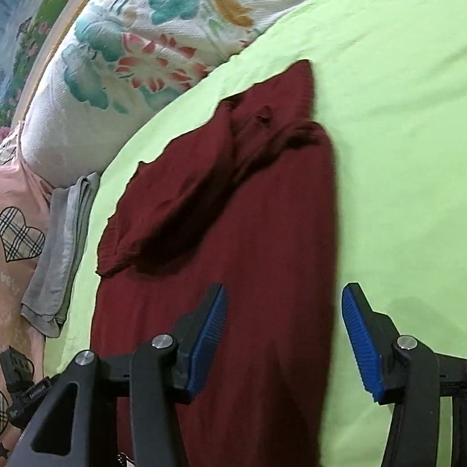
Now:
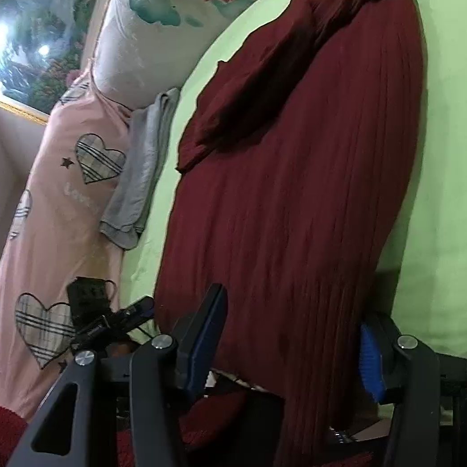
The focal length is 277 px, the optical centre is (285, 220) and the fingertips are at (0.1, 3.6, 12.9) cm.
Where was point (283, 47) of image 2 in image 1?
[204, 184]
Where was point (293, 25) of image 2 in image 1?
[215, 158]
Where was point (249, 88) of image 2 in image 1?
[171, 224]
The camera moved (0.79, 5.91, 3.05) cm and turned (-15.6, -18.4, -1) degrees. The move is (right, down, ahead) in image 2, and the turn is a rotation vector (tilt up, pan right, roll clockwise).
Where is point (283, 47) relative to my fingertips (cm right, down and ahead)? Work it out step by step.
Match in image 1: (204, 184)
Lens distortion: too large to triangulate
Estimated depth: about 23.2 cm
Right of the camera: about -0.1 cm
Down from the camera: about -17.0 cm
Offset = (right, down, depth) - fingertips = (-0.1, -17.0, 23.2) - (0.1, 3.6, 12.9) = (-0.2, -20.6, 10.3) cm
Would the fingertips close on that exact spot? no
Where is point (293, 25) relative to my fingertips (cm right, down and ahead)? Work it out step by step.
Match in image 1: (215, 158)
Lens distortion: too large to triangulate
Estimated depth: about 22.7 cm
Right of the camera: about 0.8 cm
Down from the camera: about -19.6 cm
Offset = (right, down, depth) - fingertips = (0.8, -19.6, 22.7) - (0.1, 3.6, 12.9) = (0.7, -23.2, 9.8) cm
Would the fingertips close on that exact spot? no
